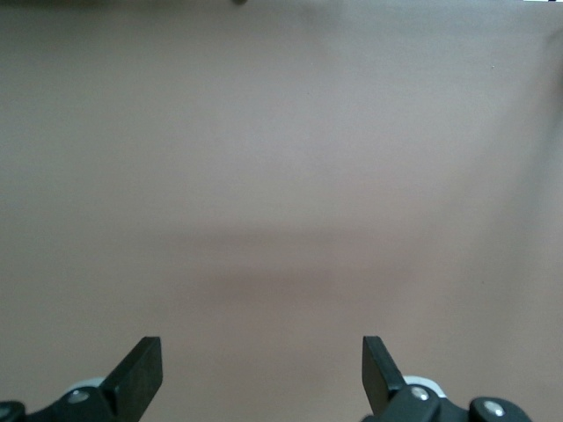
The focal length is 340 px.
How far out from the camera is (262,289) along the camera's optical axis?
1.872 ft

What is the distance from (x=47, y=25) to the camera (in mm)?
511

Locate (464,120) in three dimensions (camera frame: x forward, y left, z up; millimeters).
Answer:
(547, -290, 152)

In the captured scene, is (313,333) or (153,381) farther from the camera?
(313,333)

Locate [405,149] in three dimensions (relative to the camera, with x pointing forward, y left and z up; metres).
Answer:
(0.549, -0.197, 0.106)

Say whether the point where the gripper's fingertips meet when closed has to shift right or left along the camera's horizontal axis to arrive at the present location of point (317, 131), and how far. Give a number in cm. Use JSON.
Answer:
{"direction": "right", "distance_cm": 6.2}

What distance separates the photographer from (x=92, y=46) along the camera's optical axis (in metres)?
0.52

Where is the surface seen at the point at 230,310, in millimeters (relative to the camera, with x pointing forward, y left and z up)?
(573, 90, -162)

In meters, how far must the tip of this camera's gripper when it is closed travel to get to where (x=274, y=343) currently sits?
0.45

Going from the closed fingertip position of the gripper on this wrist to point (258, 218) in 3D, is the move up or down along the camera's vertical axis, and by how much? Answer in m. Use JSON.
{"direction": "up", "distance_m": 0.056}

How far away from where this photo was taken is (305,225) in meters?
0.56

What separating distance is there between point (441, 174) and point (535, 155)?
16.0 centimetres

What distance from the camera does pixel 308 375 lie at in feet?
1.94

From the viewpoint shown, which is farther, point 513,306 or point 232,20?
point 513,306

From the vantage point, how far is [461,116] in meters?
0.55

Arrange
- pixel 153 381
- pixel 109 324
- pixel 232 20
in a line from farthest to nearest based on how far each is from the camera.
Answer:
1. pixel 109 324
2. pixel 232 20
3. pixel 153 381

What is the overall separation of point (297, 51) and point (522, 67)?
1.184ft

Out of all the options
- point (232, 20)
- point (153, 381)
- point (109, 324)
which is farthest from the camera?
point (109, 324)

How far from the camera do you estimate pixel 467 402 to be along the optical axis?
23.80 inches

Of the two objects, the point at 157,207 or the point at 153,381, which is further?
the point at 157,207

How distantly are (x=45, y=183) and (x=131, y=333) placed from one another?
28.2 centimetres

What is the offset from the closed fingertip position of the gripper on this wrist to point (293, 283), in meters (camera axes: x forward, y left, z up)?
(0.407, -0.026, -0.053)

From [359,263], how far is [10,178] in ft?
1.90

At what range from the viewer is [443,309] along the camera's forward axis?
58.4 centimetres

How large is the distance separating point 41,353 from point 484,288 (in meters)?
0.76

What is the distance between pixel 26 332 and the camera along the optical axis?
566 millimetres

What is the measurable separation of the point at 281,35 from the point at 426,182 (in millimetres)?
328
